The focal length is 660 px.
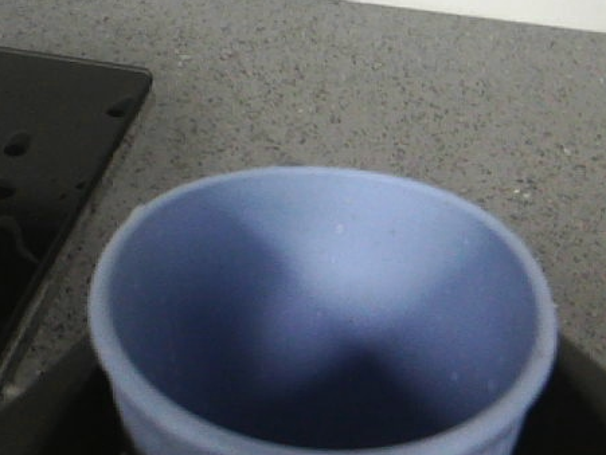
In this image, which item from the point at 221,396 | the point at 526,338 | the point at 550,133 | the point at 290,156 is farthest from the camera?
the point at 550,133

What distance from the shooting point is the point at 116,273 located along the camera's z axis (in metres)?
0.114

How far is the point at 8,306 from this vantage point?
0.755ft

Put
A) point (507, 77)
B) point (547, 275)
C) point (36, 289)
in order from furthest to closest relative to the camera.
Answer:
point (507, 77), point (547, 275), point (36, 289)

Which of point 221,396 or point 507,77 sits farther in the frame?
point 507,77

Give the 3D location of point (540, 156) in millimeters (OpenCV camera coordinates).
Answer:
(113, -34, 309)

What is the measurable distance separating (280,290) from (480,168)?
181 millimetres

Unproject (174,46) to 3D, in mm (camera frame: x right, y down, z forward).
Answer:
(-69, -98, 353)

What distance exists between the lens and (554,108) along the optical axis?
33.4cm

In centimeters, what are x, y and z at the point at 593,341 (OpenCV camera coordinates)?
(10.6, 4.1, 24.0)

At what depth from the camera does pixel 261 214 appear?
0.144 meters

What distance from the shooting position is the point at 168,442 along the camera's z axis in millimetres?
87

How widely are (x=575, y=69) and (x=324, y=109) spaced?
0.482ft

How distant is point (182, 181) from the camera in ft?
0.937

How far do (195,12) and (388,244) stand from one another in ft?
0.911

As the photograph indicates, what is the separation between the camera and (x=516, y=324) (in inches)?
4.48

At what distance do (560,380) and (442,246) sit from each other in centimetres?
4.6

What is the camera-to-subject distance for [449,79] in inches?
13.64

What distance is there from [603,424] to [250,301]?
0.264 ft

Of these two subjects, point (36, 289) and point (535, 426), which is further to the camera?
point (36, 289)

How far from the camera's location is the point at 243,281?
14.4 cm

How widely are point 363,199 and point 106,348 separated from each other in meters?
0.066

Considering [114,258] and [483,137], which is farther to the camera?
[483,137]
